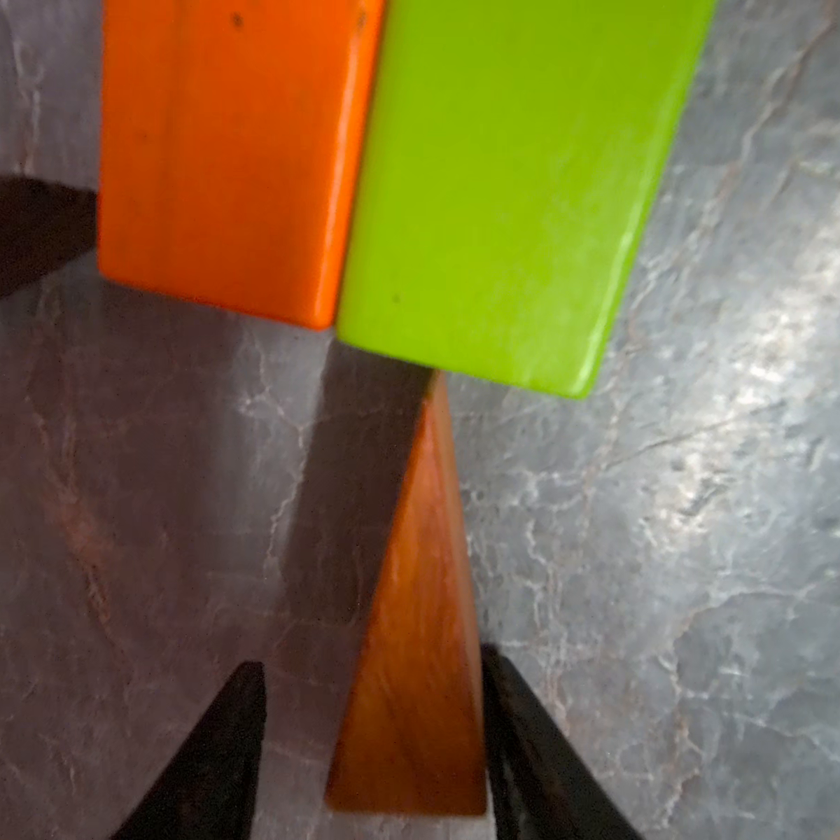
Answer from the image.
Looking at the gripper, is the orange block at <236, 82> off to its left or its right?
Left.
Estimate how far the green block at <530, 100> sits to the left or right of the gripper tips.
0.015 metres to the right.
